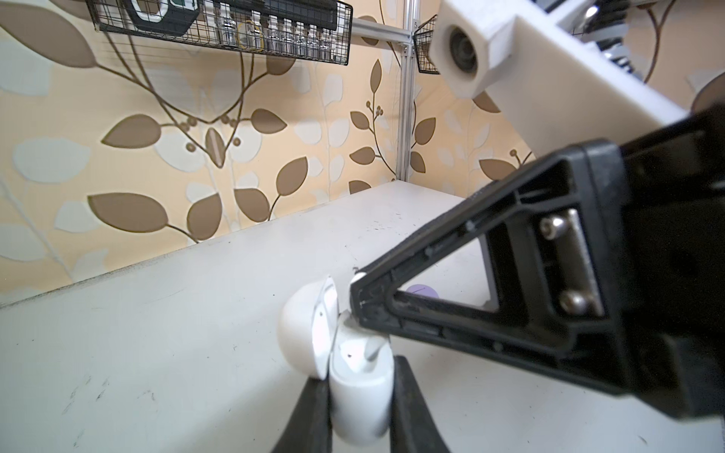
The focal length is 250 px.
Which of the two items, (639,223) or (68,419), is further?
(68,419)

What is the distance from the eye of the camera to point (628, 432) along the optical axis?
8.96 inches

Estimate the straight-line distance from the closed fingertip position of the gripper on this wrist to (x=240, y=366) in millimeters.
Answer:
259

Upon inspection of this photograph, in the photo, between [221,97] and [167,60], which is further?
[221,97]

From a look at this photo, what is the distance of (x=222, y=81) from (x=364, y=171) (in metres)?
0.453

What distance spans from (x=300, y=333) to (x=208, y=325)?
1.113ft

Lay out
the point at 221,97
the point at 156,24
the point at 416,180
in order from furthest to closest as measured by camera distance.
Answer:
the point at 416,180, the point at 221,97, the point at 156,24

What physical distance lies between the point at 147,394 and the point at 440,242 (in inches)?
13.54

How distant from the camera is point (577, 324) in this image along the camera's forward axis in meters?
0.069

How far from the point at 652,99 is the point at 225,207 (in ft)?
2.127

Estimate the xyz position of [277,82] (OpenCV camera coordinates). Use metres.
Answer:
(-0.195, -0.308, 0.580)

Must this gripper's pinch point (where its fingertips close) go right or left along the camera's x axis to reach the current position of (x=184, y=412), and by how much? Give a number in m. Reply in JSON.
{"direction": "left", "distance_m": 0.173}

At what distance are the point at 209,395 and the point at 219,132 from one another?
1.522 ft

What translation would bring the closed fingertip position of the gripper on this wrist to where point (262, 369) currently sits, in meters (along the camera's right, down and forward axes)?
(-0.112, 0.101, 0.191)

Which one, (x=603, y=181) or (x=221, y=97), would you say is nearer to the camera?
(x=603, y=181)

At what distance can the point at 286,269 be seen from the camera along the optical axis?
452 millimetres

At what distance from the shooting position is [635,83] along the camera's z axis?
0.079 meters

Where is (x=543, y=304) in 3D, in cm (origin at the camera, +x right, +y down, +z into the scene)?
(5.6, 2.3, 7.8)

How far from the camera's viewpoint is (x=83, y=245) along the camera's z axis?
0.444 m

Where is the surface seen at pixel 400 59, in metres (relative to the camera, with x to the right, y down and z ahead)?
(0.123, -0.494, 0.805)

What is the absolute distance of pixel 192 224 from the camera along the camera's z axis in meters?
0.549

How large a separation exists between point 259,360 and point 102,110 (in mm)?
460

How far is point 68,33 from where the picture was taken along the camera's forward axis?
369mm

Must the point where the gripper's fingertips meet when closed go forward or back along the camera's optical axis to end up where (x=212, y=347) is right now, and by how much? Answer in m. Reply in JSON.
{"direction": "forward", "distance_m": 0.218}

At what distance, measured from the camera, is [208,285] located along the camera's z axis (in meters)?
0.414

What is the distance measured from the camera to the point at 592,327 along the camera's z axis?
6.8 centimetres

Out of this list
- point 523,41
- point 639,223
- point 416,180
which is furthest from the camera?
point 416,180
